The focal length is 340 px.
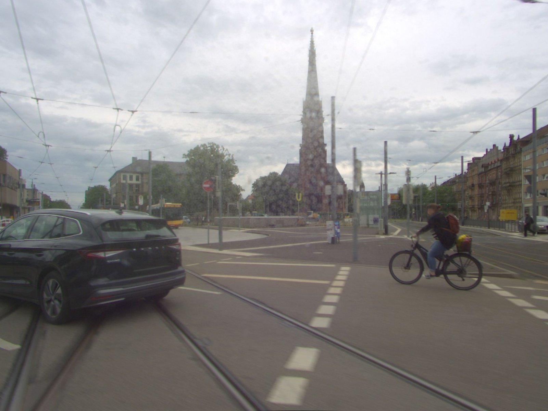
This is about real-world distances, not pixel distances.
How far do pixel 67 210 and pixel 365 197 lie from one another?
37385 millimetres

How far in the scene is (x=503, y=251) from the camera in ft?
47.4

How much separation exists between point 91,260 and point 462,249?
627cm

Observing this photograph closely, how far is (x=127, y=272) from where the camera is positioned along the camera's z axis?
4.77 m

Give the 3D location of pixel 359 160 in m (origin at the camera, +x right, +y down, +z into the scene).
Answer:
(2.86, -1.45, 11.10)

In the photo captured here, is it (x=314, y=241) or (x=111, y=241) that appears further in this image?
(x=314, y=241)

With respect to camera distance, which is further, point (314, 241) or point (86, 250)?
point (314, 241)

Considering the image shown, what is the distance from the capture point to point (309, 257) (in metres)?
12.5

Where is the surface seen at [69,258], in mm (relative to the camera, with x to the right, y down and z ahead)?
(-2803, 698, 4818)

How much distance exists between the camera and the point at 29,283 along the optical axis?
17.3ft

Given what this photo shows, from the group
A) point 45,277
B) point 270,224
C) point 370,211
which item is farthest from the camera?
point 270,224

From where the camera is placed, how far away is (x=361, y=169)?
36.5 ft

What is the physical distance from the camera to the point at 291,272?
912 centimetres

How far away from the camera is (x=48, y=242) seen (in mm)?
5210

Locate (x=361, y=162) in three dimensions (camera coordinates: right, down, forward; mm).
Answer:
(2950, -1388, 11133)

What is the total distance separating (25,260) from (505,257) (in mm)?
14494

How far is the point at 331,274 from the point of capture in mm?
8689

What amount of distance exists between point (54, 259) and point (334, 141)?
15.3 metres

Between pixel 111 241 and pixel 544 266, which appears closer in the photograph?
pixel 111 241

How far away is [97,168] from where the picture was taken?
29.8 meters

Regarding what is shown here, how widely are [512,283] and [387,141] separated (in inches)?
824

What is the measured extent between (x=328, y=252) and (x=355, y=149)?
5334mm

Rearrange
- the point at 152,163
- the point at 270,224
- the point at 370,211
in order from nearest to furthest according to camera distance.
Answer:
1. the point at 152,163
2. the point at 370,211
3. the point at 270,224
